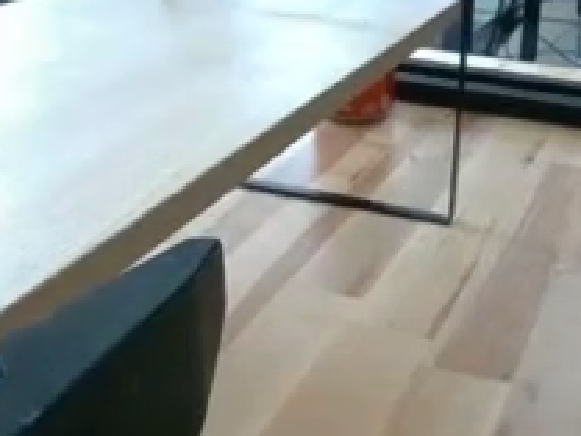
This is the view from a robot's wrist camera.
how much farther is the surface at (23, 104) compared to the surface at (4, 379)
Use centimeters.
by 24.9 cm

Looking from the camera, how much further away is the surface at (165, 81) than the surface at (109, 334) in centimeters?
It's 26.5 cm farther away.

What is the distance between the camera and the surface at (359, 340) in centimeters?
The camera is 45.5 cm from the surface at (359, 340).

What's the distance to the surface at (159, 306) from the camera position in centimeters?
About 8.9 cm.

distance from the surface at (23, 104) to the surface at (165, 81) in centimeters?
~5.2 cm

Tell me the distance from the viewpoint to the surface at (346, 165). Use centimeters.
Looks like 66.2 cm.

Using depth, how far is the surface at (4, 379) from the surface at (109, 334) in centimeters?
About 1.0 cm, straight-line.

